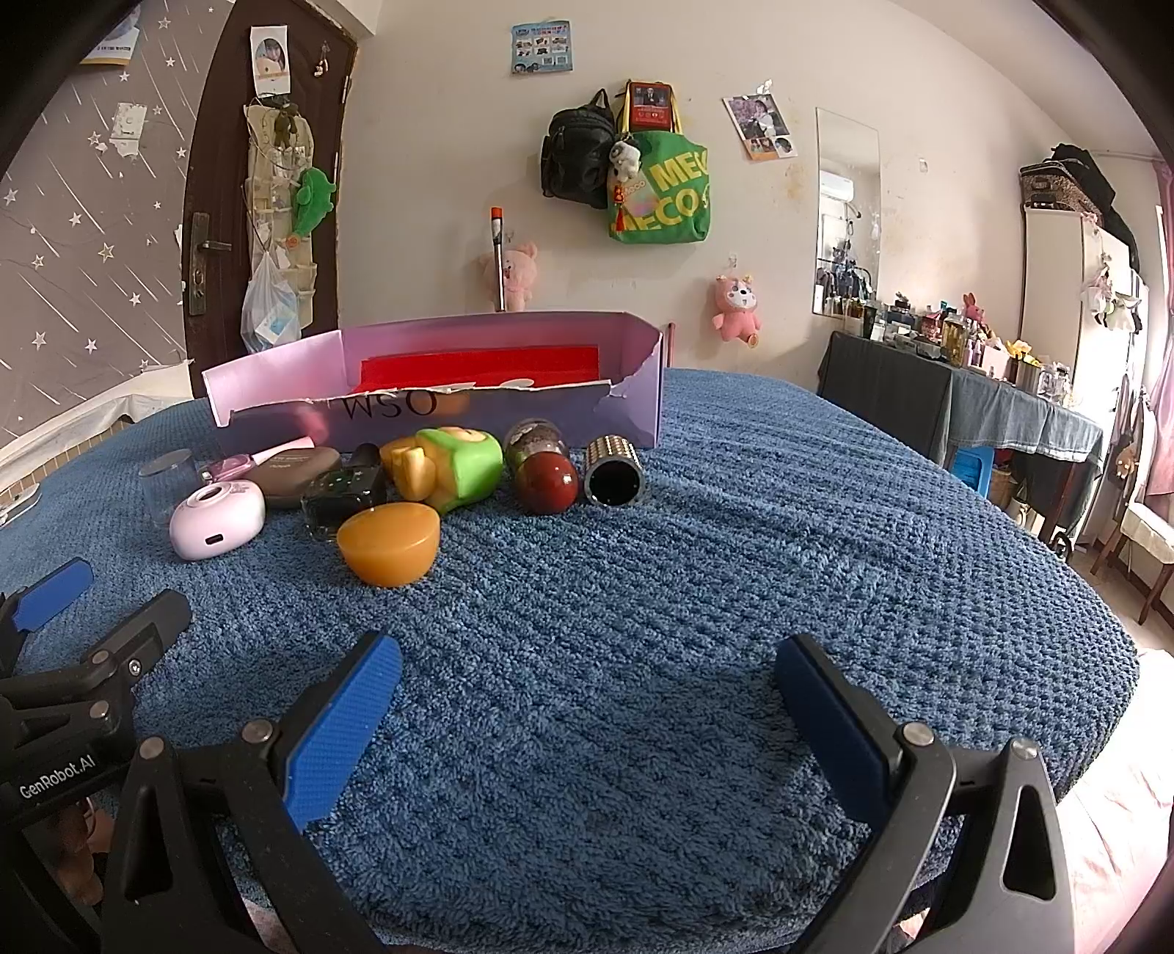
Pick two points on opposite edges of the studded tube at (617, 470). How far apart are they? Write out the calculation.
True size ≈ 2.4 cm
Opposite edges: (583, 470), (643, 470)
Size in pixels = 643 - 583 = 60 px
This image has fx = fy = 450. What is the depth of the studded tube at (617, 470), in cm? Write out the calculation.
Depth = focal length × true size / size in pixels = 450 × 2.4 / 60 = 18.0 cm
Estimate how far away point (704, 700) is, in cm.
10.1
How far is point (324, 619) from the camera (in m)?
0.121
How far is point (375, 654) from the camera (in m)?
0.092
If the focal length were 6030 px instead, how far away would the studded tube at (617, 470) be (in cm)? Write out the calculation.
Depth = focal length × true size / size in pixels = 6030 × 2.4 / 60 = 241.2 cm
